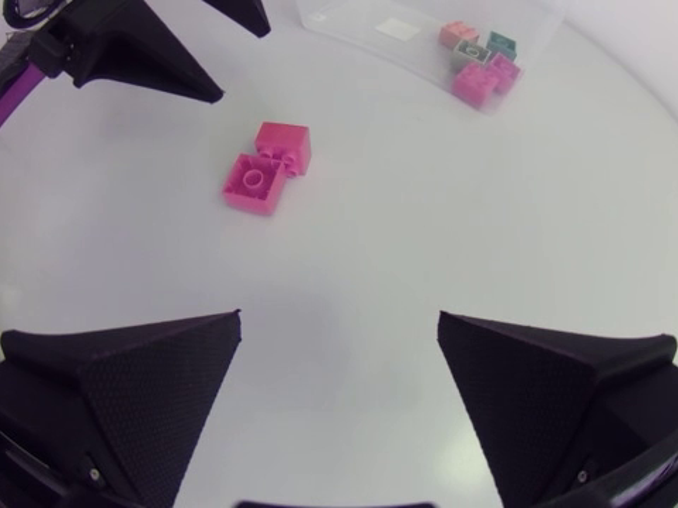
Is the point at (240, 40) or the point at (476, 328) the nearer one? Tell me briefly.

Should be the point at (476, 328).

What's the z-distance of the point at (249, 120) from the camera? Tell me briefly.

9.4 in, roughly.

Checking: how far is the point at (351, 28) from my camera right now? Answer in a sentence.

I'd say 11.2 in.

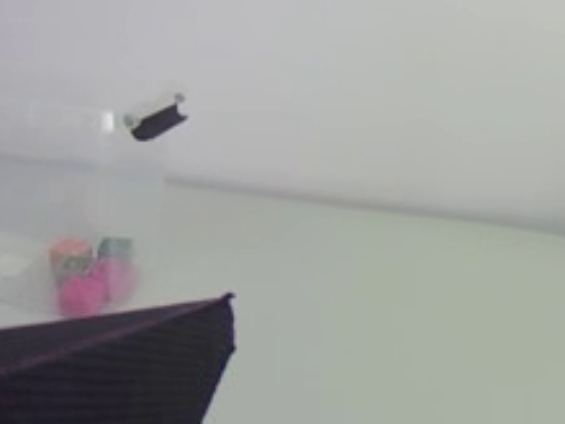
Is the point at (232, 109) or the point at (455, 245) the nearer one? Tell me briefly.

Should be the point at (455, 245).

What's the z-distance of the point at (530, 96) from the camera? Tell me briefly.

28.4 in, roughly.

Checking: how far is the point at (494, 181) from my camera right now? Answer in a sentence.

I'd say 30.2 in.

